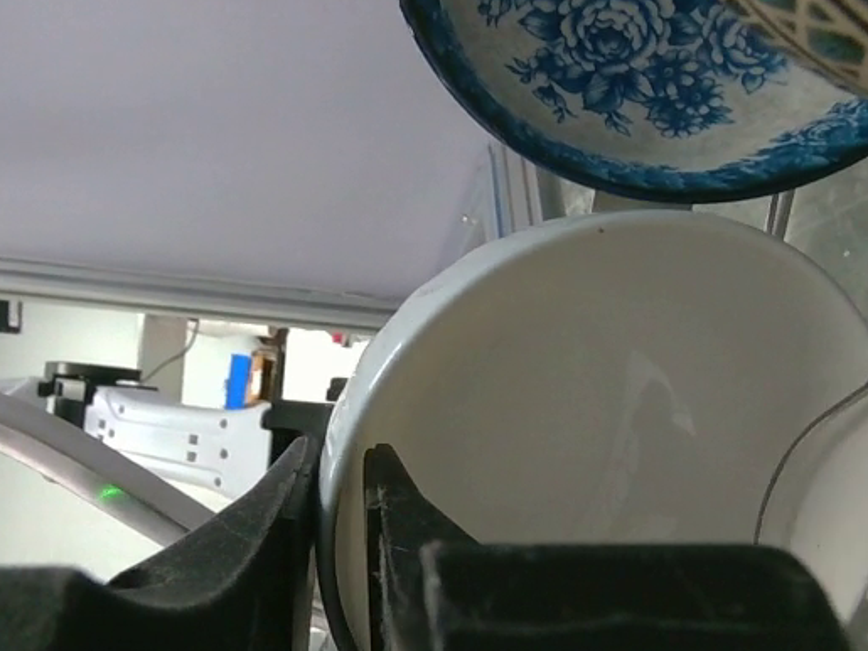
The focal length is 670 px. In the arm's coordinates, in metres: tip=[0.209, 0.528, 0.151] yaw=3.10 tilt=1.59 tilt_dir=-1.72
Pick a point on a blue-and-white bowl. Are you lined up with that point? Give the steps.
Blue-and-white bowl: at (622, 80)
Going straight down, the gripper lands at: (712, 486)
Error right in the image ≈ 0.065 m, ignoring height (the point only appears left of the landing spot because of the viewpoint)
Error up in the image ≈ 0.071 m
Image right, in the arm's axes = (cos(yaw), sin(yaw)) = (cos(3.10), sin(3.10)) = (-0.999, 0.042)
Image up, in the arm's axes = (-sin(yaw), cos(yaw)) = (-0.042, -0.999)
Move = error right · image right + error up · image up = 0.065 · (-0.999, 0.042) + 0.071 · (-0.042, -0.999) = (-0.068, -0.068) m
New position = tip + move = (0.209, 0.528) + (-0.068, -0.068) = (0.141, 0.460) m
Distance to move = √((-0.068)² + (-0.068)²) = 0.096 m
Lined up (within 0.02 m)? 0.096 ≥ 0.02, so no
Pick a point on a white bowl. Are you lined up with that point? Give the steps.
White bowl: at (607, 376)
Going straight down, the gripper lands at: (712, 486)
Error right in the image ≈ 0.016 m, ignoring height (the point only appears left of the landing spot because of the viewpoint)
Error up in the image ≈ 0.016 m
Image right, in the arm's axes = (cos(yaw), sin(yaw)) = (cos(3.10), sin(3.10)) = (-0.999, 0.042)
Image up, in the arm's axes = (-sin(yaw), cos(yaw)) = (-0.042, -0.999)
Move = error right · image right + error up · image up = 0.016 · (-0.999, 0.042) + 0.016 · (-0.042, -0.999) = (-0.017, -0.015) m
New position = tip + move = (0.209, 0.528) + (-0.017, -0.015) = (0.192, 0.513) m
Distance to move = √((-0.017)² + (-0.015)²) = 0.023 m
Lined up (within 0.02 m)? 0.023 ≥ 0.02, so no
